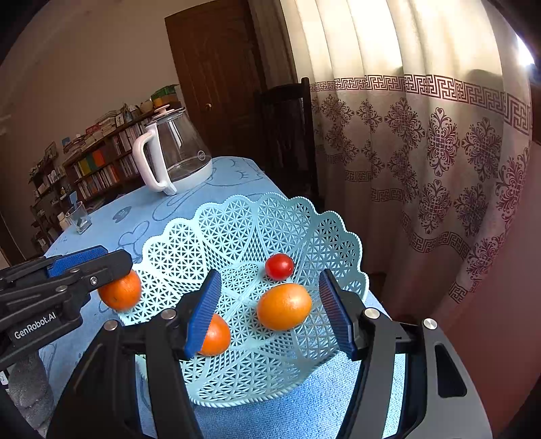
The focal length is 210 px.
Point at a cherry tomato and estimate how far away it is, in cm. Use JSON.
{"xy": [279, 266], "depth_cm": 19.3}
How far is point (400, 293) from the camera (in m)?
0.576
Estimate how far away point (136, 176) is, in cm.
177.3
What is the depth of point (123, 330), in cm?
6.2
